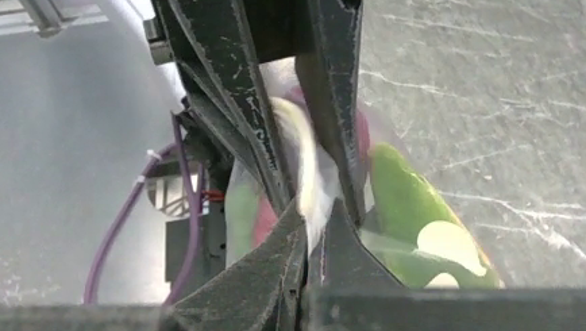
Find the distance between the spot at pixel column 146, row 108 and the camera.
706 mm

Checking: how far is the spot at pixel column 220, row 62 from the spot at pixel column 72, row 276?
491 mm

depth check: the spot at pixel column 72, row 276 vs the spot at pixel column 220, row 62, which is farther
the spot at pixel column 72, row 276

Between the spot at pixel column 338, row 266 and the spot at pixel column 270, row 34, which is further from where the shot was taken?
the spot at pixel column 270, row 34

